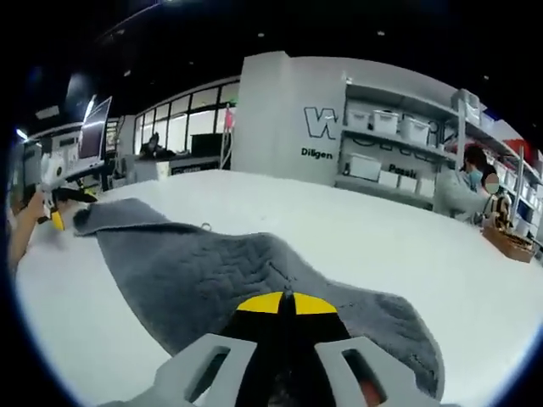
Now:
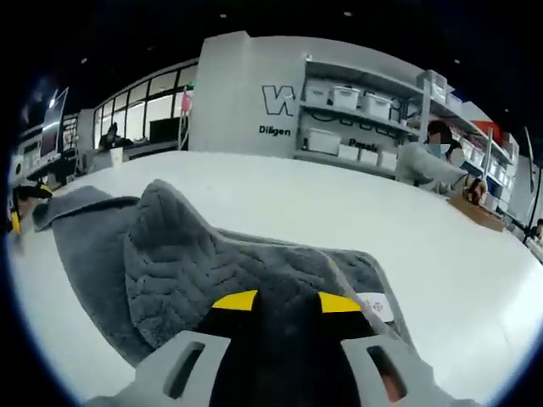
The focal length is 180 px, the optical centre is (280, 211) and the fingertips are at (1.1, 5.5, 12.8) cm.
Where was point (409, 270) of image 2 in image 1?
[435, 307]
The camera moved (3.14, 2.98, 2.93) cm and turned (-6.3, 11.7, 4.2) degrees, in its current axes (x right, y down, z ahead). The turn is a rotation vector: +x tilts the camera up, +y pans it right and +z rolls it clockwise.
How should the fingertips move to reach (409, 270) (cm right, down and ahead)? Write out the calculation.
Same point in image 1: (435, 307)
Lens distortion: too large to triangulate
Estimated depth ≈ 17.0 cm
Right of the camera ≈ 15.7 cm
Down from the camera ≈ 7.3 cm
Offset = (right, down, depth) - fingertips = (15.7, 7.3, 17.0) - (1.1, 5.5, 12.8) = (14.6, 1.8, 4.2) cm
Between the fingers? no
